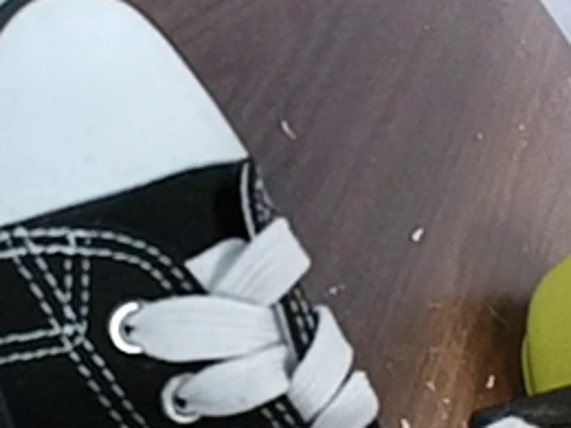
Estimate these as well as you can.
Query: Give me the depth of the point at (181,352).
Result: 5.2 inches
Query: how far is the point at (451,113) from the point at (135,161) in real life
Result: 9.3 inches
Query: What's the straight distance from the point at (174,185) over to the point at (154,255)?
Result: 0.6 inches
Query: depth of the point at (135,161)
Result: 5.4 inches
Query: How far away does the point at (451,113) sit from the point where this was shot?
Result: 13.5 inches
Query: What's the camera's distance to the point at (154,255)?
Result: 5.3 inches
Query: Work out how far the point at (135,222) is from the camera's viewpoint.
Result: 5.2 inches
